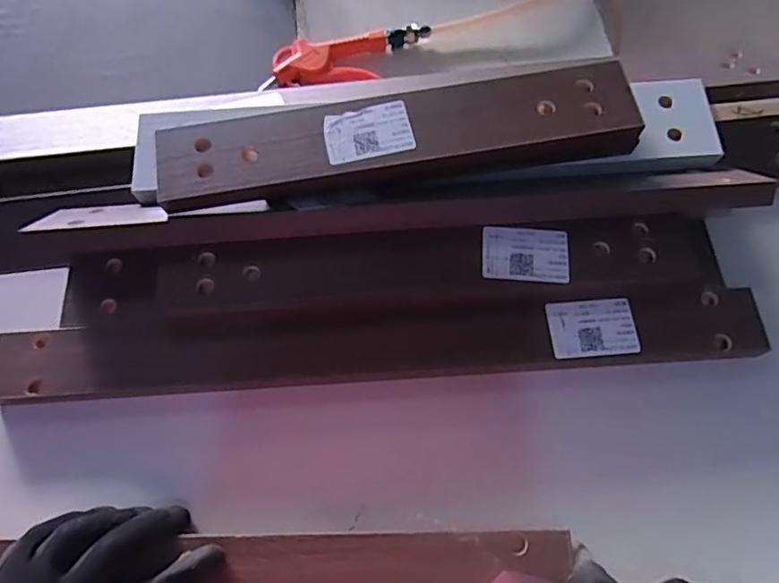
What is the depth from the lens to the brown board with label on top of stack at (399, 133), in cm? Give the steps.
Edges: (158, 173), (635, 105)
Real size parallel to the image plane ≈ 33.3 cm
Apparent size = √((635 − 158)² + (173 − 105)²) = 482 px
Focal length ≈ 560 px
Distance = focal length × real size / apparent size = 560 × 33.3 / 482 = 38.7 cm
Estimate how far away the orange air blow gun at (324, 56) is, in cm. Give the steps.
Edges: (273, 56), (429, 35)
Real size parallel to the image plane ≈ 19.0 cm
Apparent size = √((429 − 273)² + (56 − 35)²) = 157 px
Distance = focal length × real size / apparent size = 560 × 19.0 / 157 = 67.8 cm
